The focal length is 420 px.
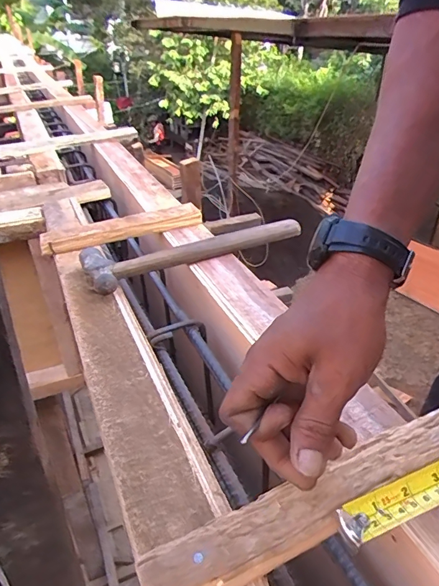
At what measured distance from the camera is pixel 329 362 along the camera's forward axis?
0.240 meters

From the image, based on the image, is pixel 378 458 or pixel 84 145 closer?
pixel 378 458

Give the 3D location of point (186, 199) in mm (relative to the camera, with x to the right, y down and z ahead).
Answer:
(-121, -340, 1536)

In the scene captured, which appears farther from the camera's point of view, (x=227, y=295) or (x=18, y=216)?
(x=18, y=216)

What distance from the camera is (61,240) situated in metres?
0.597

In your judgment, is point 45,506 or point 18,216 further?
point 18,216

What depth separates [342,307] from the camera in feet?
0.811

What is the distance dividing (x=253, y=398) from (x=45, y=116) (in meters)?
1.595

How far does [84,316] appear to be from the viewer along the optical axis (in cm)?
47.7

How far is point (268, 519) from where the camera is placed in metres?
0.266

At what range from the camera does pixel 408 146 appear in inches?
10.33

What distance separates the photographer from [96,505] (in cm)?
173.4

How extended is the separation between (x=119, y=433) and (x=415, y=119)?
12.32 inches

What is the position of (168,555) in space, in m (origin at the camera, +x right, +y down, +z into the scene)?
(-0.030, 0.155, 0.249)

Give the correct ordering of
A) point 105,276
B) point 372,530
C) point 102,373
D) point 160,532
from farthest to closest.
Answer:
point 105,276 > point 102,373 > point 160,532 > point 372,530

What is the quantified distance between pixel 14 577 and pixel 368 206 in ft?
1.455

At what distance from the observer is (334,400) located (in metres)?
0.239

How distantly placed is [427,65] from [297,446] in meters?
0.247

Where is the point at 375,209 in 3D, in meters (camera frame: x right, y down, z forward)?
(0.096, -0.051, 0.261)

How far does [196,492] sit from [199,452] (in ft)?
0.102

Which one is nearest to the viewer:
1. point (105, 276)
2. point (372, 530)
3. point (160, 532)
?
point (372, 530)

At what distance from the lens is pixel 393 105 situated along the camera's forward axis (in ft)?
0.900

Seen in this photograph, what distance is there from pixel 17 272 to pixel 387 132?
0.712 meters
